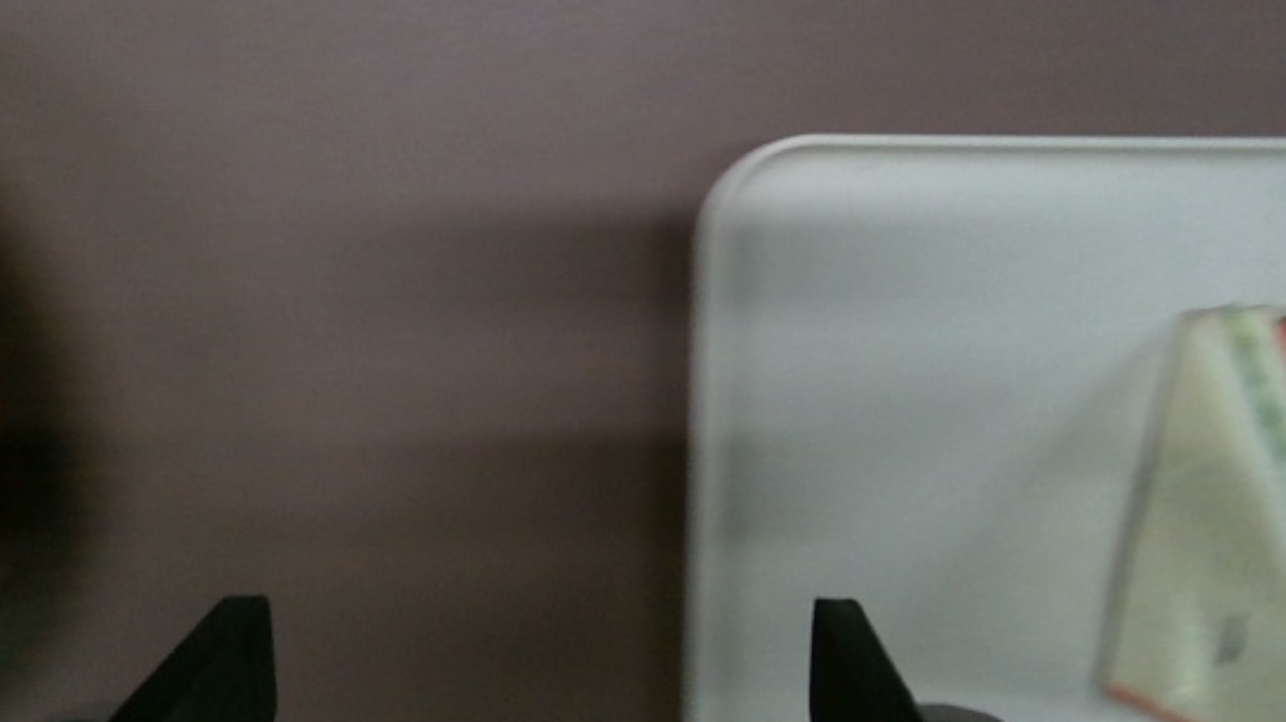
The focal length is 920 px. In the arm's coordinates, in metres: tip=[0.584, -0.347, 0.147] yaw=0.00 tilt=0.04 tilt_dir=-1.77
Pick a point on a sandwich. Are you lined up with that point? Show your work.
Sandwich: pixel (1249, 565)
Where the gripper would land: (581, 384)
Gap right in the image ≈ 0.216 m
Gap up in the image ≈ -0.057 m
Image right, in the arm's axes = (cos(yaw), sin(yaw)) = (cos(0.00), sin(0.00)) = (1.000, 0.000)
Image up, in the arm's axes = (-sin(yaw), cos(yaw)) = (0.000, 1.000)
Move = gap right * image right + gap up * image up = 0.216 * (1.000, 0.000) + (-0.057) * (0.000, 1.000) = (0.216, -0.057) m
Goal = tip + move = (0.584, -0.347) + (0.216, -0.057) = (0.800, -0.404) m
Length of the move = sqrt(0.216^2 + (-0.057)^2) = 0.223 m
Lined up (within 0.02 m)? 0.223 >= 0.02, so no
